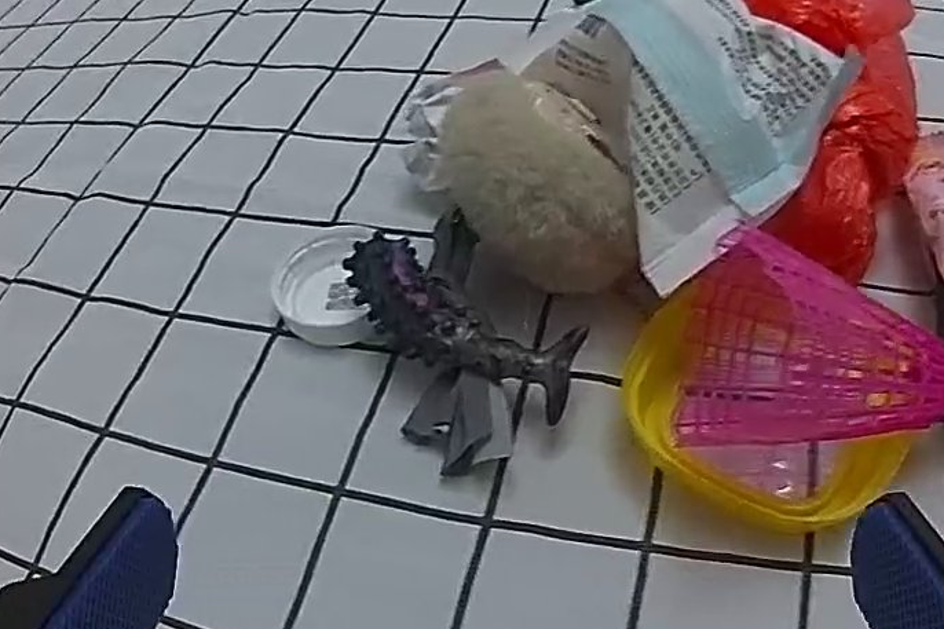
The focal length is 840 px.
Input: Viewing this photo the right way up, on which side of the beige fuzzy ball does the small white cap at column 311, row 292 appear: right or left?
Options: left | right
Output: left
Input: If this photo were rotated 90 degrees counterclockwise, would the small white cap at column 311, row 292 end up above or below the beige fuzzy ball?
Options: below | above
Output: below
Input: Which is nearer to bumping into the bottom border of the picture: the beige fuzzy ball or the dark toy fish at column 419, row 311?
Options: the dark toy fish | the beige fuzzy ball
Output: the dark toy fish
